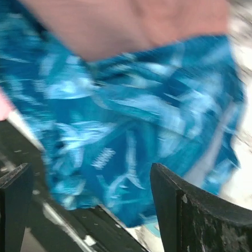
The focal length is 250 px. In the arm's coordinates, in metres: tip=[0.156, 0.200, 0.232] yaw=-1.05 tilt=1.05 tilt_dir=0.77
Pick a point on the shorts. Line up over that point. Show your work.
Shorts: at (127, 124)
Spot straight below the gripper: (142, 168)
Error right in the image ~ -0.011 m
Error up in the image ~ 0.045 m
Image right, in the arm's axes = (cos(yaw), sin(yaw)) = (cos(-1.05), sin(-1.05)) = (0.498, -0.867)
Image up, in the arm's axes = (-sin(yaw), cos(yaw)) = (0.867, 0.498)
Move = error right * image right + error up * image up = -0.011 * (0.498, -0.867) + 0.045 * (0.867, 0.498) = (0.034, 0.032) m
Goal = tip + move = (0.156, 0.200) + (0.034, 0.032) = (0.190, 0.232) m
Length of the move = sqrt(0.034**2 + 0.032**2) = 0.047 m
Lined up already (within 0.02 m)? 0.047 >= 0.02, so no
